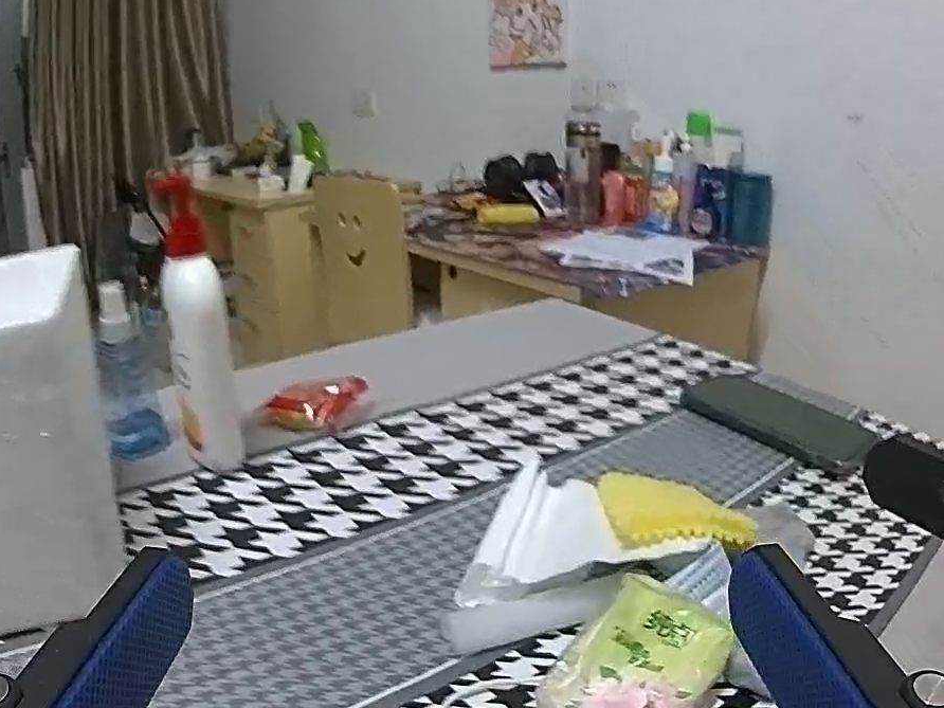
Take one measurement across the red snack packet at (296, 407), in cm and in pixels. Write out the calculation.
Physical size ≈ 8.0 cm
Edges: (260, 412), (362, 400)
Size in pixels = √((362 - 260)² + (412 - 400)²) = 103 px
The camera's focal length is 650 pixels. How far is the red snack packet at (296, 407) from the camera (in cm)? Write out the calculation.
Depth = focal length · physical size / size in pixels = 650 · 8.0 / 103 = 50.5 cm
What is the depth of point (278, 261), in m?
1.870
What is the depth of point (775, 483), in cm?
40.7
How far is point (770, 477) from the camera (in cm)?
41.3
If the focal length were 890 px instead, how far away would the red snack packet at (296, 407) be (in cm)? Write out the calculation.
Depth = focal length · physical size / size in pixels = 890 · 8.0 / 103 = 69.1 cm
